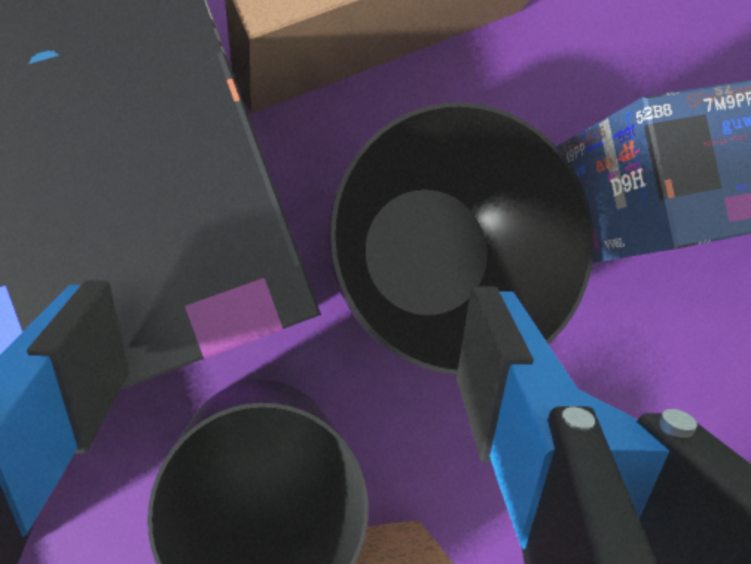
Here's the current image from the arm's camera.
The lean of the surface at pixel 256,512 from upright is 90°.
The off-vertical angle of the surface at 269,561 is 0°.
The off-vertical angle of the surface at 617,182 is 0°.
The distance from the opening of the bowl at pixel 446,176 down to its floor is 4.1 centimeters.
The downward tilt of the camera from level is 77°.
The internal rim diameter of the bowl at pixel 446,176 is 8.5 centimeters.
